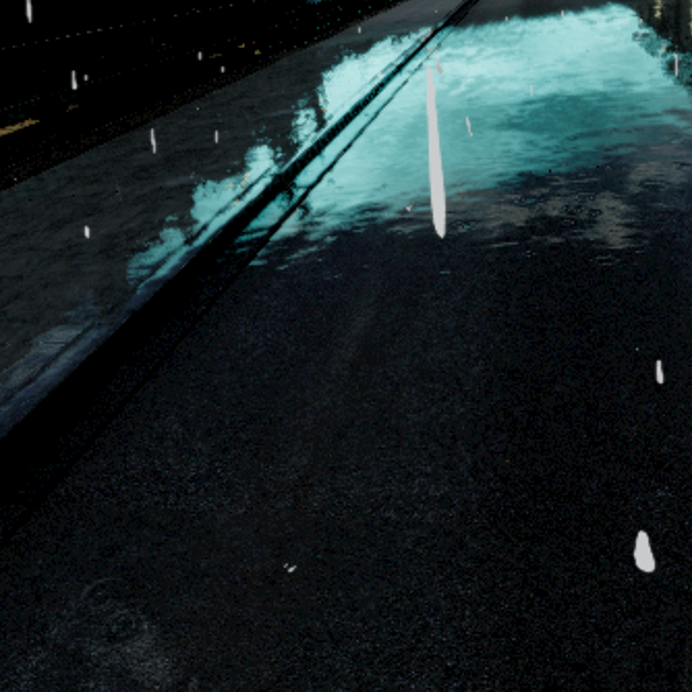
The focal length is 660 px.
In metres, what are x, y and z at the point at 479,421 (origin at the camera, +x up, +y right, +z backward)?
(-0.45, 0.84, -4.19)

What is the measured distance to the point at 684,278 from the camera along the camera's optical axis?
529 centimetres

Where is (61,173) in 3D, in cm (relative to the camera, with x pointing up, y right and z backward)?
(316, -511, -1181)

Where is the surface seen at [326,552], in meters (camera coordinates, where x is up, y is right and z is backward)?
(-1.04, -0.09, -3.52)

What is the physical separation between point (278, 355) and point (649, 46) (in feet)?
47.4

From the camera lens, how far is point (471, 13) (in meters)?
31.8

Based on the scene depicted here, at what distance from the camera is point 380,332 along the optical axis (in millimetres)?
5378

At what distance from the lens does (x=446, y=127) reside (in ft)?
36.8

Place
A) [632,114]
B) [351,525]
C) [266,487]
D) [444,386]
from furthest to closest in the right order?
[632,114]
[444,386]
[266,487]
[351,525]

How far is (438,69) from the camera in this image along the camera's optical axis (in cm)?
1722

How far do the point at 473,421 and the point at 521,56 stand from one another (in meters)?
15.5

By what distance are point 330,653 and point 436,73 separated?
1623cm

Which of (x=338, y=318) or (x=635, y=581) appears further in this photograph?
(x=338, y=318)

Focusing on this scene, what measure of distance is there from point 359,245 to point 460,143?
400cm

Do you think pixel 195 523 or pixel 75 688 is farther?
pixel 195 523

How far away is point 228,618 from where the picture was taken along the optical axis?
3.28 m

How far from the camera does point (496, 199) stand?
7623mm

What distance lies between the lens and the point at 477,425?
13.6 feet

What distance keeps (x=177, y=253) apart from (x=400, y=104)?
8.47 m

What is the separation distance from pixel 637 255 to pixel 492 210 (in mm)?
1973

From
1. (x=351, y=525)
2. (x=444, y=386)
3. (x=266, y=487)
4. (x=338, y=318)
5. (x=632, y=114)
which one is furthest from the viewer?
(x=632, y=114)

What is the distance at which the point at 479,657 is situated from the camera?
113 inches

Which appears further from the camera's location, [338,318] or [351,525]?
[338,318]
